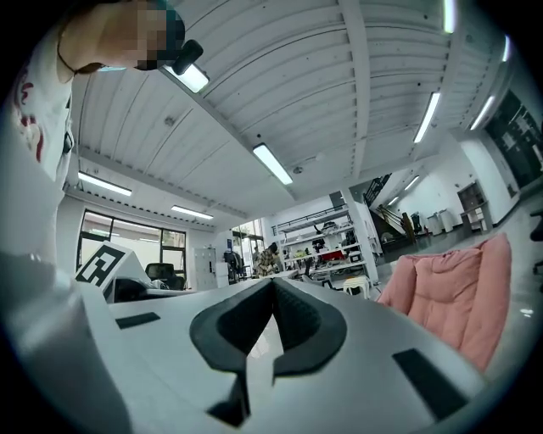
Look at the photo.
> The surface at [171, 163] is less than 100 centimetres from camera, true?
nope
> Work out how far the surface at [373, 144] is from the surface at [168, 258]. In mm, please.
6845
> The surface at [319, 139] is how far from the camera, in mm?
2133
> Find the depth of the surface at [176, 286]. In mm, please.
1072
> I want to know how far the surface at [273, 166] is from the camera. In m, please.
2.149
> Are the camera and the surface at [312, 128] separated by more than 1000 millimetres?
yep
